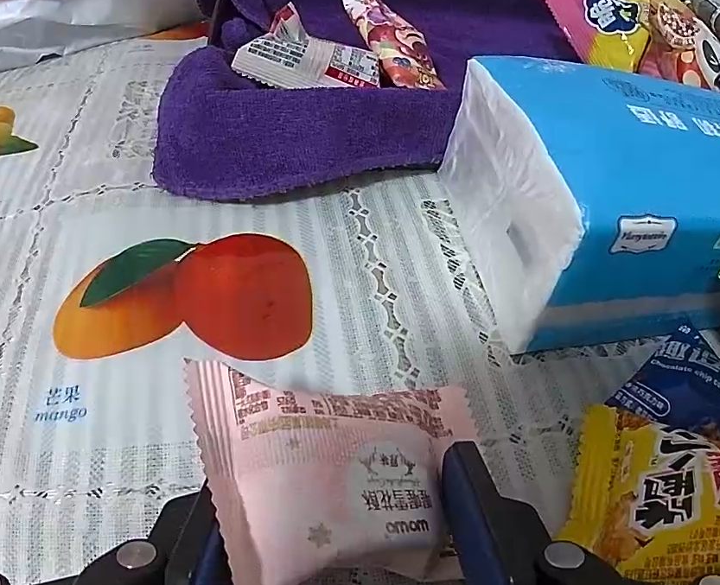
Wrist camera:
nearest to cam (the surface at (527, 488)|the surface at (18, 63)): surface at (527, 488)
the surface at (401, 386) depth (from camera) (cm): 14.1
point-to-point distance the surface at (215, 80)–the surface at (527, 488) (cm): 17.0
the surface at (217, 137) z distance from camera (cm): 17.3
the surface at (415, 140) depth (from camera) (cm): 18.9
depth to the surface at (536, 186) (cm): 12.9
